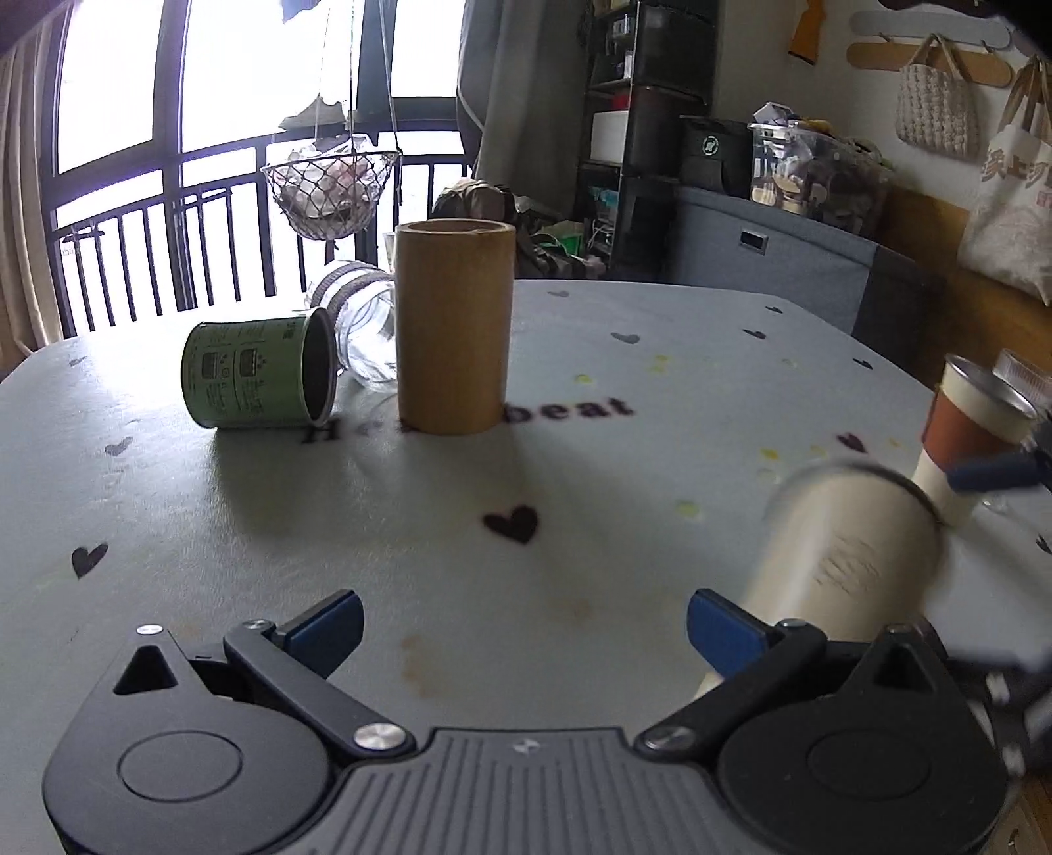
To pick up the tall bamboo cylinder, how wide is it across (inches)?
=> 2.5 inches
Estimate the distance from the camera to the table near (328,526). (Unit: inches)
=> 8.6 inches
I'd like to know the distance between the green tin cup near (257,371) and the table near (328,526). (Unit: inches)
=> 3.9 inches
